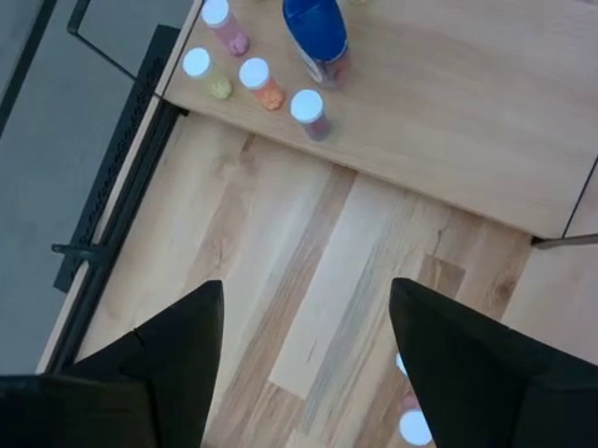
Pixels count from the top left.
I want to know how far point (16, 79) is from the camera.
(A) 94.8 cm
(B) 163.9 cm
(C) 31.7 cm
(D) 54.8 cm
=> B
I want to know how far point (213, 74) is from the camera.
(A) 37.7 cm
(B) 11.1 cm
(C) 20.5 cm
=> A
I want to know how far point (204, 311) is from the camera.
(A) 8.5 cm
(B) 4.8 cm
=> A
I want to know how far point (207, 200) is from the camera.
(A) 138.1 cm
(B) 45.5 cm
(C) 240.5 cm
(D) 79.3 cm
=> B
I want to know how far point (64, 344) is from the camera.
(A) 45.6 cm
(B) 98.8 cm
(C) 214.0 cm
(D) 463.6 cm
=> A
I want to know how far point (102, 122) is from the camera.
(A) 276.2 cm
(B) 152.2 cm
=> B
